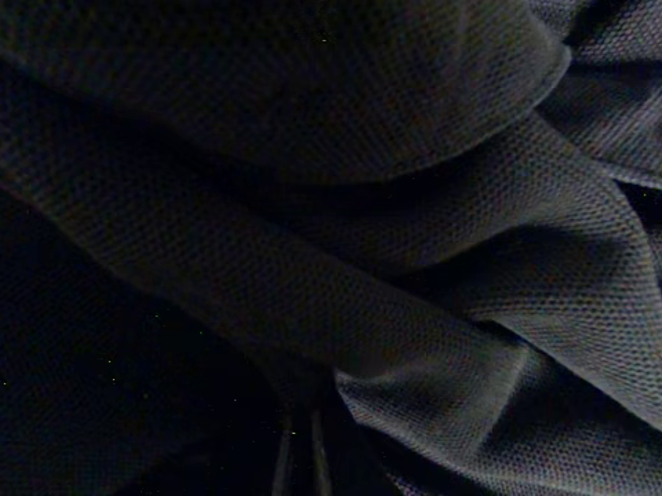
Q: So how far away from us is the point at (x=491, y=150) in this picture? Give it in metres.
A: Around 0.074 metres.
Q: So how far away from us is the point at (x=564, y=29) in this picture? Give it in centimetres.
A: Around 8.7 centimetres.
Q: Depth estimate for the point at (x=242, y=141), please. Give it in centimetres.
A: Around 6.0 centimetres.
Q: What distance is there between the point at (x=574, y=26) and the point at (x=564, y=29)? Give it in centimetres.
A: Around 0.2 centimetres.
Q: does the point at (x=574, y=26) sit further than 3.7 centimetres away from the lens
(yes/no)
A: Yes.
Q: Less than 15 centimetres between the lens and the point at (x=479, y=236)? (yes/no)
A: Yes.
